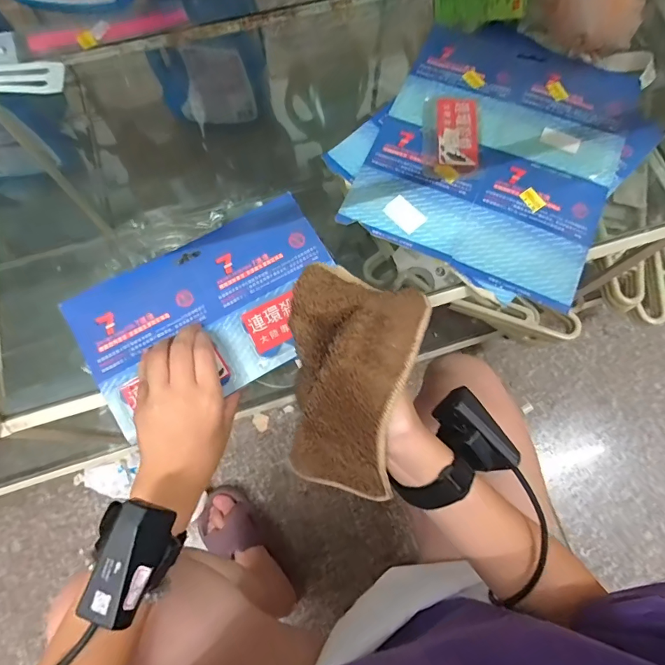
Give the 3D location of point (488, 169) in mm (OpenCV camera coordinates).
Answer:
(159, -166, 423)

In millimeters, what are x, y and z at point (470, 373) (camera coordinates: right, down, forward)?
(185, 55, 558)

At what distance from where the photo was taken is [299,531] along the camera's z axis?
73.9 cm

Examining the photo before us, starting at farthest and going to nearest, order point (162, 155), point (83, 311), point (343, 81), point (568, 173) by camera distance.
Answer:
point (343, 81) → point (162, 155) → point (568, 173) → point (83, 311)

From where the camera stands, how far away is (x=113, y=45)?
49.0 centimetres

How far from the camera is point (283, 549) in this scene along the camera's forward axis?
72.8 centimetres

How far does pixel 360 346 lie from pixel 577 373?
2.387 ft

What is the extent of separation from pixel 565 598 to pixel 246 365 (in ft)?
1.046

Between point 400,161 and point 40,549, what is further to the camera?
point 40,549

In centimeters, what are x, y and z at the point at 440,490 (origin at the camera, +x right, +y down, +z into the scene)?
(8.0, 11.7, 31.0)

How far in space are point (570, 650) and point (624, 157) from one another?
453 millimetres

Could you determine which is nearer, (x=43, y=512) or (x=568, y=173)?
(x=568, y=173)

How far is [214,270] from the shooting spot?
0.395 m

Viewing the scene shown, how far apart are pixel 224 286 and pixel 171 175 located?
0.726m

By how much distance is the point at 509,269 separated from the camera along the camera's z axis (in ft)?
1.299

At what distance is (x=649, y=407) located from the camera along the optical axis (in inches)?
32.80

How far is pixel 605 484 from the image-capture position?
78.1 cm

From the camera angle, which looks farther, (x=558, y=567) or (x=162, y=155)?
(x=162, y=155)

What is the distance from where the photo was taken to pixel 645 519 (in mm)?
762

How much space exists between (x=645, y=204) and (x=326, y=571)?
2.680 feet

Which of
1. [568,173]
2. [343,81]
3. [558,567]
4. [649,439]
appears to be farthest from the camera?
[343,81]

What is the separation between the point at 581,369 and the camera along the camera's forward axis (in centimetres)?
84.6

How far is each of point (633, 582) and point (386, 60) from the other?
50.44 inches
